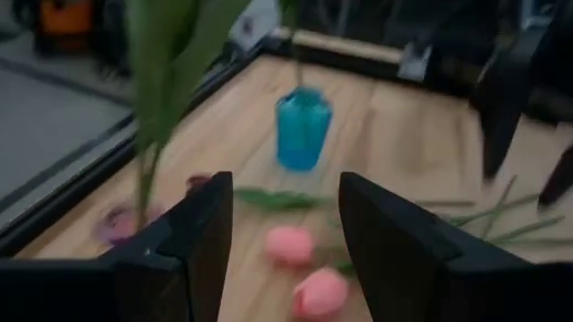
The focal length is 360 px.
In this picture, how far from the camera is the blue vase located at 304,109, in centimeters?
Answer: ~42 cm
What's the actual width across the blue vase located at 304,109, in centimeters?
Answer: ~6 cm
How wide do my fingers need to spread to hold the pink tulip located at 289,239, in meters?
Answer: ~0.04 m
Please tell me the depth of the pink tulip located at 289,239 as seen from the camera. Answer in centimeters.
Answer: ~34 cm
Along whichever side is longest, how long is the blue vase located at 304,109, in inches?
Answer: ~4 in
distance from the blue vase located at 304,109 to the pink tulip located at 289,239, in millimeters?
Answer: ~156 mm
